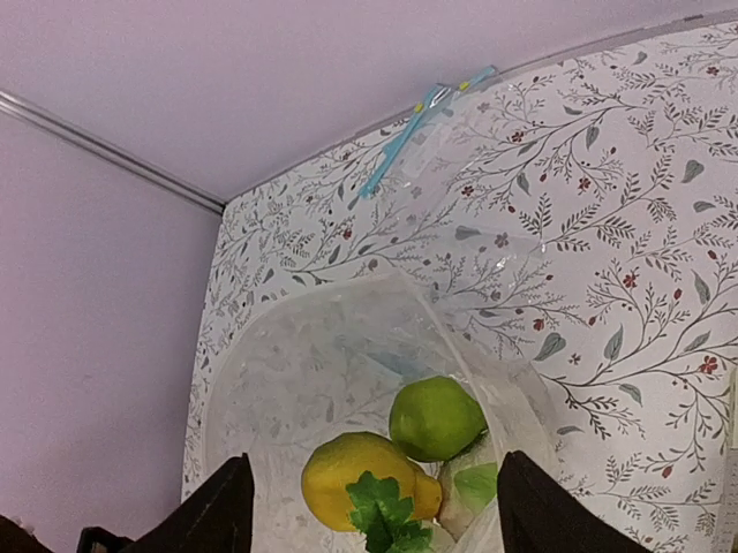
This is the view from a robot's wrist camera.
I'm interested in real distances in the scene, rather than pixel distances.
- the point at (608, 275) to the point at (471, 135) straight line: 25.1 cm
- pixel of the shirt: can't see any shirt
- the blue strip observed depth: 53.2 cm
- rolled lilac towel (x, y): not in view
